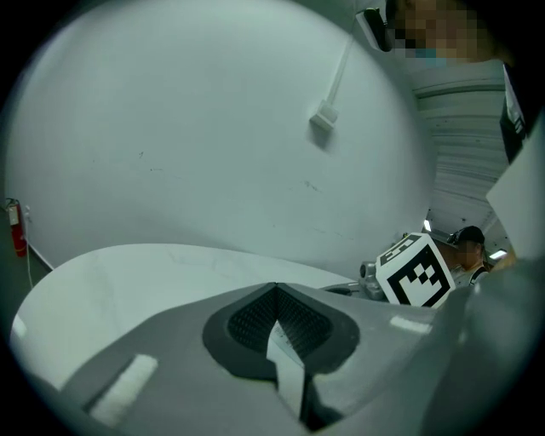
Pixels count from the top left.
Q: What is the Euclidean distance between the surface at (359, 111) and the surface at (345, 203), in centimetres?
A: Approx. 46.1 centimeters
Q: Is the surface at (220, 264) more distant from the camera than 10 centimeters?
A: Yes
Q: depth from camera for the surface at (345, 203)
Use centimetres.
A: Approx. 53.7 centimeters
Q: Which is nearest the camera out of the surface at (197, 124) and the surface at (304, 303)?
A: The surface at (304, 303)
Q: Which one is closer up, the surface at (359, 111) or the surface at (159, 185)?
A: The surface at (159, 185)
